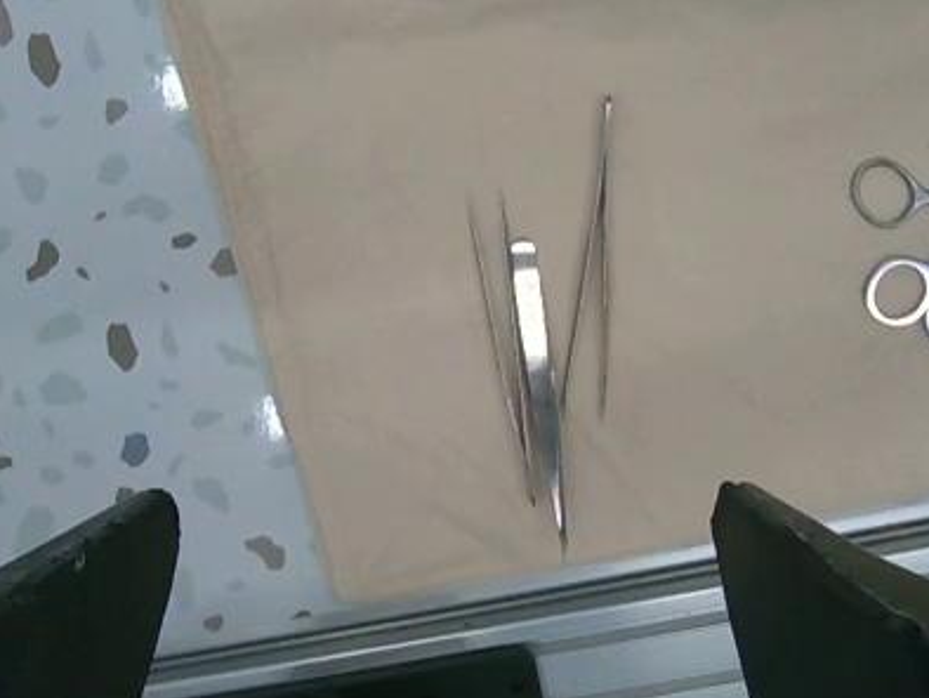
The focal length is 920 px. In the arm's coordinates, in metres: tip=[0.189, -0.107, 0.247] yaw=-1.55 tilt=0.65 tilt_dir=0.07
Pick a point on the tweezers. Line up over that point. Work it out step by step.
Tweezers: at (543, 340)
Going straight down, the gripper lands at: (491, 296)
Error right in the image: about 0.022 m
Error up in the image: about -0.017 m
Image right, in the arm's axes = (cos(yaw), sin(yaw)) = (cos(-1.55), sin(-1.55)) = (0.021, -1.000)
Image up, in the arm's axes = (-sin(yaw), cos(yaw)) = (1.000, 0.021)
Move = error right * image right + error up * image up = 0.022 * (0.021, -1.000) + (-0.017) * (1.000, 0.021) = (-0.017, -0.022) m
Goal = tip + move = (0.189, -0.107) + (-0.017, -0.022) = (0.172, -0.129) m
Distance to move = sqrt((-0.017)^2 + (-0.022)^2) = 0.028 m
Lined up before moving (within 0.02 m)? 0.028 >= 0.02, so no
